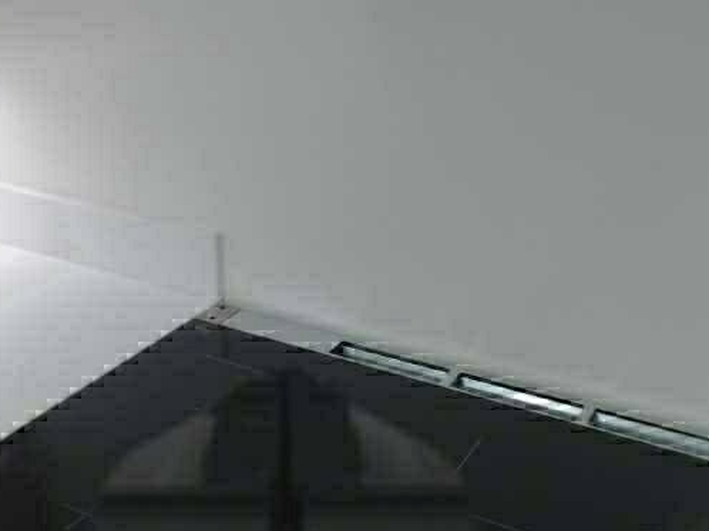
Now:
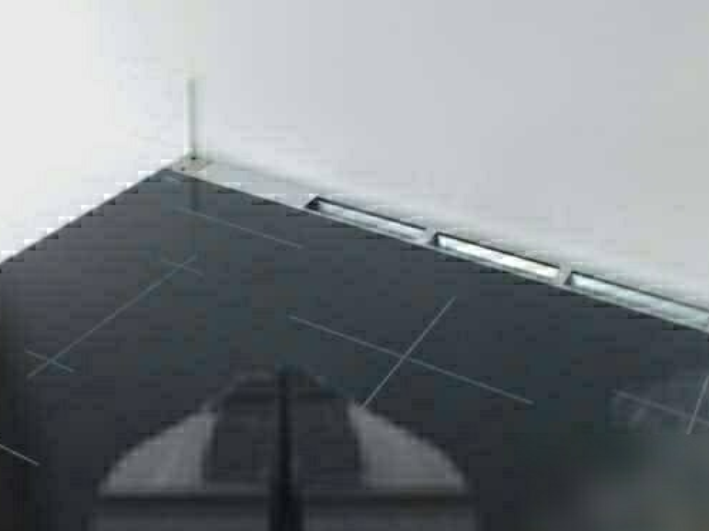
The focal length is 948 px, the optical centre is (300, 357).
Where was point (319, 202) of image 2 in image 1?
[343, 347]
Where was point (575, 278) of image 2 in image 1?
[598, 415]
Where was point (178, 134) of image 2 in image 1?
[205, 284]
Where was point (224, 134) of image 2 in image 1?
[250, 285]
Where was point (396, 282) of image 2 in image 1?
[421, 425]
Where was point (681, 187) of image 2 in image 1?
[694, 326]
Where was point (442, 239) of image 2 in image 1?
[465, 380]
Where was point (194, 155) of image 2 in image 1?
[222, 304]
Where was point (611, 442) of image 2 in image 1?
out of view
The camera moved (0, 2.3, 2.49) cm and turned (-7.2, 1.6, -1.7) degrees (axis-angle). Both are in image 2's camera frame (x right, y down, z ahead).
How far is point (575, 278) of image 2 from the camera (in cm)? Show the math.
Same point in image 1: (598, 415)
Lens distortion: small
Without the rotation = (598, 415) rotated by (7.2, -1.6, 1.7) degrees = (569, 304)
Parallax in y = 304 - 278 = 26 px
Pixels from centre = 304 - 357 = -53 px
Depth = (focal length · move down - pixels from centre · move ahead) / parallax = (948 · 2.3 - (-53) · 2.49) / 26 = (2180.4 - (-131.97)) / 26 = 2312.37 / 26 = 88.9 cm
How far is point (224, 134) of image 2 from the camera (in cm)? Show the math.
Same point in image 1: (250, 285)
Lens distortion: small
Without the rotation = (250, 285) rotated by (7.2, -1.6, 1.7) degrees = (226, 161)
Parallax in y = 161 - 134 = 27 px
Pixels from centre = 161 - 357 = -196 px
Depth = (focal length · move down - pixels from centre · move ahead) / parallax = (948 · 2.3 - (-196) · 2.49) / 27 = (2180.4 - (-488.04)) / 27 = 2668.44 / 27 = 98.8 cm
